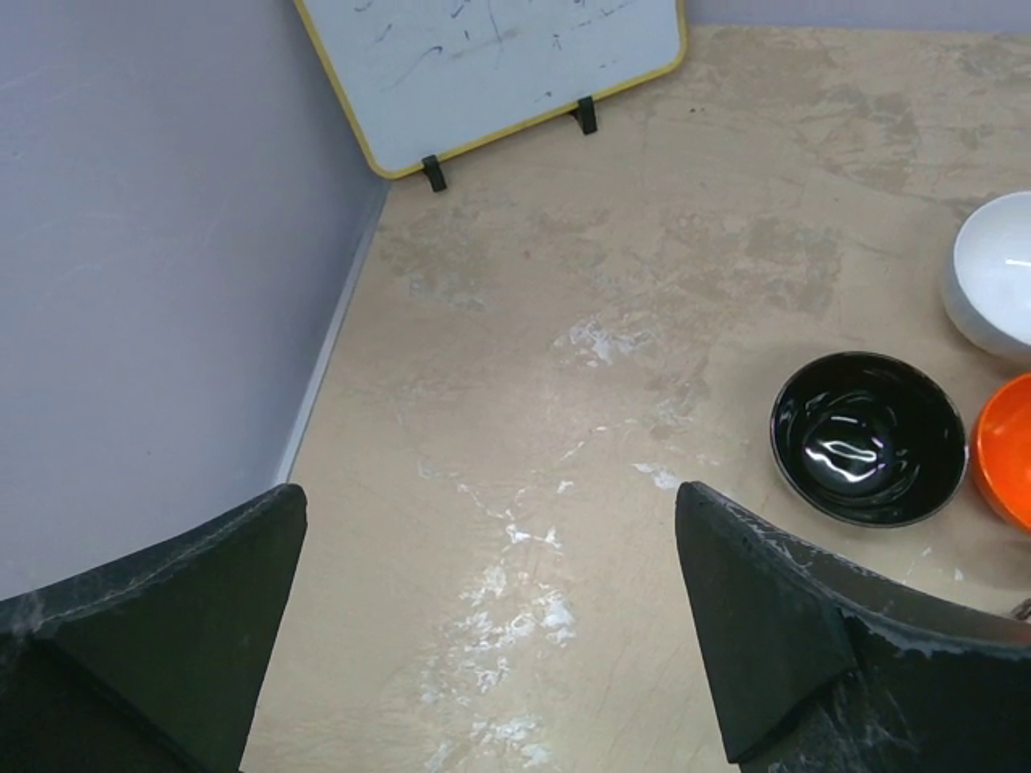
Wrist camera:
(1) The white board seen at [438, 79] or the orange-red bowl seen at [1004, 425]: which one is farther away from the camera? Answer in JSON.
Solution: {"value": "white board"}
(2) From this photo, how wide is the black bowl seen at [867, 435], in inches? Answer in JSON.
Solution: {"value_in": 4.4}
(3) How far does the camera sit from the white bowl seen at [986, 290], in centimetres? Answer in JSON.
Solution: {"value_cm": 43.4}
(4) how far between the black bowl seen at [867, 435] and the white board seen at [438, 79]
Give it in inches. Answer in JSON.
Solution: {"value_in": 16.9}
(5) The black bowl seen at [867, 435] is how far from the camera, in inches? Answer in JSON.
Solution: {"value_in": 16.3}
